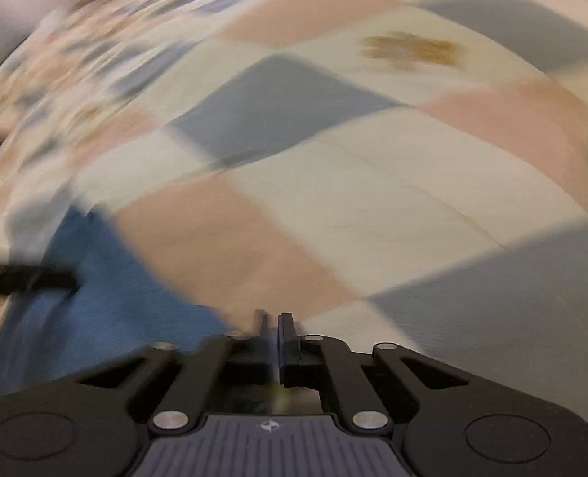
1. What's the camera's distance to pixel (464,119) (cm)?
18.8 cm.
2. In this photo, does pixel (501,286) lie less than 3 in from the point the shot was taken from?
no
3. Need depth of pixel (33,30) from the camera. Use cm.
The camera is 106.5 cm from pixel (33,30).
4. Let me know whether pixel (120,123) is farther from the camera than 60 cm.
no
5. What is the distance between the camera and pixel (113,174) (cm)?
I'd say 28.4 cm.
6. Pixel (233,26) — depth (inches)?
Maybe 13.2 in.
